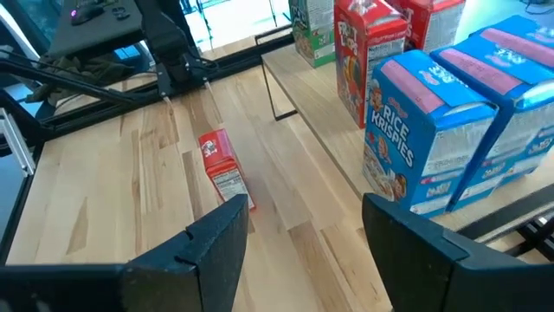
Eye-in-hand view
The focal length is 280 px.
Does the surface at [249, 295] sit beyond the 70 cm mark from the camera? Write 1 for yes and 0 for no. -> 0
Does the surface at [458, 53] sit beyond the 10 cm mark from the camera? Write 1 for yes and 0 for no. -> 1
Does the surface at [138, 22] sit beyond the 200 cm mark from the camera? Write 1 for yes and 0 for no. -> 0
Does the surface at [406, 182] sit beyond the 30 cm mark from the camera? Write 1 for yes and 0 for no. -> 0
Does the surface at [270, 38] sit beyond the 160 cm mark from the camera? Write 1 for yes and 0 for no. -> 0
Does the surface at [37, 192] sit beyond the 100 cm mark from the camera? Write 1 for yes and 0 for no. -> 0
